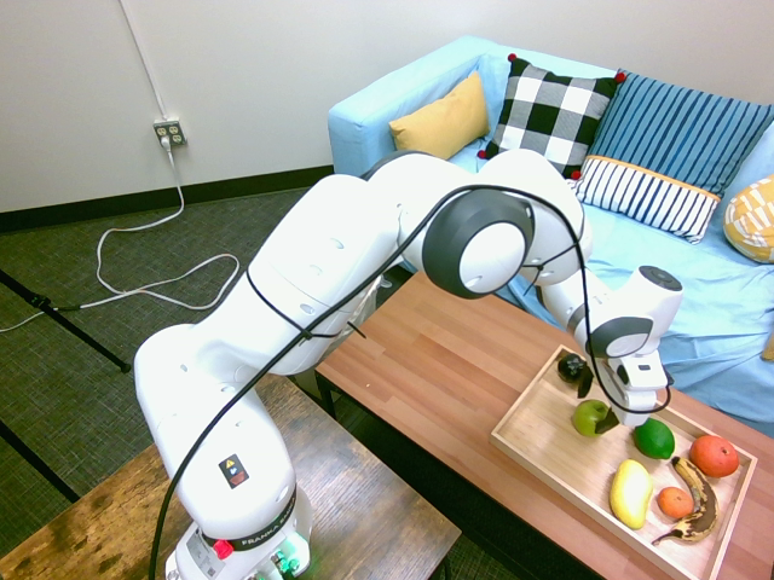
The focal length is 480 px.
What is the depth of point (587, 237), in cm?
54.8
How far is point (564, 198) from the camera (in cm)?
49.8
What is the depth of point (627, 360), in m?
0.778
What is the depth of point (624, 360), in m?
0.780
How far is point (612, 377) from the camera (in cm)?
83.8
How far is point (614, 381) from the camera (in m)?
0.831
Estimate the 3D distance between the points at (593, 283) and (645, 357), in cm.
15.6
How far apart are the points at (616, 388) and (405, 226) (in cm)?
57.3
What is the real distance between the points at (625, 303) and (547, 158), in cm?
32.0
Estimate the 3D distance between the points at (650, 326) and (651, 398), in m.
0.140
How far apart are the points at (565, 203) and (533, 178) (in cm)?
4.7
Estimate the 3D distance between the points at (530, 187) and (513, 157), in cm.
4.5
